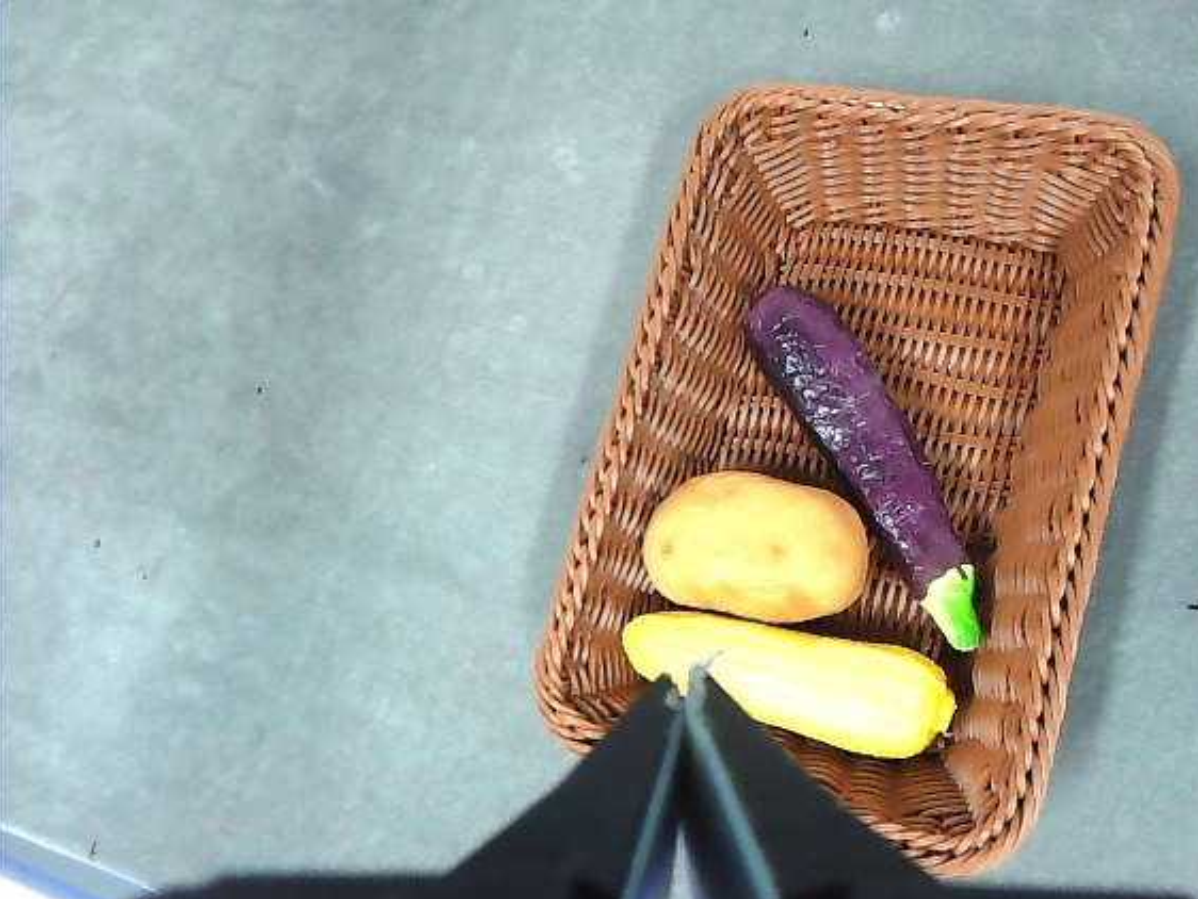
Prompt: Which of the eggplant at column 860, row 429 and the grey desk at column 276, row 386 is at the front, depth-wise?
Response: the eggplant

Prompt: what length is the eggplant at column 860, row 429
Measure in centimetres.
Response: 15.2 centimeters

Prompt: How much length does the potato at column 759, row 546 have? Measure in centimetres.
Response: 8.9 centimeters

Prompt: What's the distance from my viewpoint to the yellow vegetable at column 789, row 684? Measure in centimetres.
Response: 36.9 centimeters

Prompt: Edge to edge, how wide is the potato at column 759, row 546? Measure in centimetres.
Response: 5.5 centimeters

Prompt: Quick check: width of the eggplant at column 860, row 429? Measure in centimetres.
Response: 3.1 centimeters

